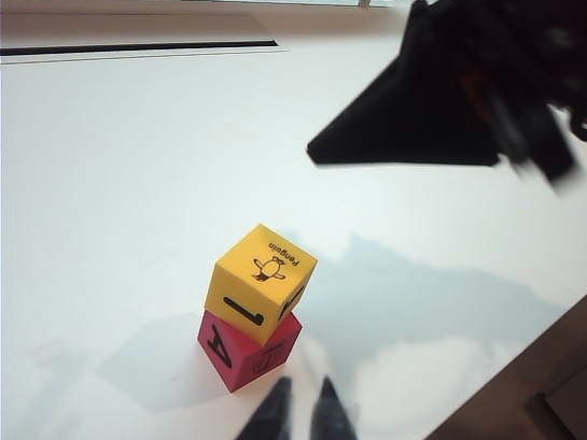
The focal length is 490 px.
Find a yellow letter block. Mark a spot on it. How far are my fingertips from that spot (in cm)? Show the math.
Where the fingertips would meet: pixel (305, 397), depth: about 9.5 cm
Yellow letter block: pixel (260, 280), depth: about 31.3 cm
Forward = object depth - fingertip depth = 31.3 - 9.5 = 21.8 cm
Right of the fingertips: about -5.1 cm
Down from the fingertips: about 1.3 cm
Straight-line distance = sqrt(forward^2 + right^2 + down^2) = sqrt(21.8^2 + (-5.1)^2 + 1.3^2) = 22.4 cm
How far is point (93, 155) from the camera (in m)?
0.471
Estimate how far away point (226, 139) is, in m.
0.559
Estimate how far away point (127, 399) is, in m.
0.328
